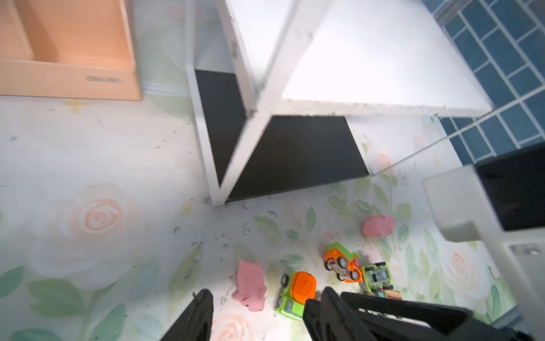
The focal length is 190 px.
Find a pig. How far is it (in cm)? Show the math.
Position in the image: (248, 295)
Opposite edges: (237, 284), (266, 288)
Apparent size = √((266 - 237)² + (288 - 284)²) = 29 px
Physical size ≈ 3.0 cm
Depth = focal length · physical size / apparent size = 190 · 3.0 / 29 = 19.7 cm
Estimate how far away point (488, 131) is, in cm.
50.4
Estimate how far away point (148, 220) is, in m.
0.205
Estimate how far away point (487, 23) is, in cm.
51.3
